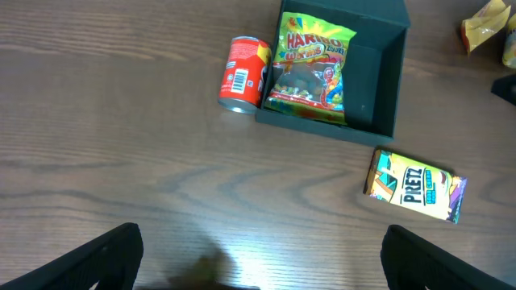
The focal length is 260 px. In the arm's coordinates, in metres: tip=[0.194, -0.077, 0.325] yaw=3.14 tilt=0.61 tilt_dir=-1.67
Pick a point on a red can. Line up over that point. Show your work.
Red can: pixel (250, 51)
Where the gripper would land: (245, 196)
Offset right in the picture: about 0.004 m
Offset up in the picture: about 0.218 m
Picture right, in the arm's axes = (cos(yaw), sin(yaw)) = (cos(3.14), sin(3.14)) = (-1.000, 0.002)
Picture up, in the arm's axes = (-sin(yaw), cos(yaw)) = (-0.002, -1.000)
Move = offset right * picture right + offset up * picture up = 0.004 * (-1.000, 0.002) + 0.218 * (-0.002, -1.000) = (-0.004, -0.218) m
Goal = tip + move = (0.194, -0.077) + (-0.004, -0.218) = (0.190, -0.295) m
Distance to move = sqrt((-0.004)^2 + (-0.218)^2) = 0.218 m
Already lined up (within 0.02 m)? 0.218 >= 0.02, so no
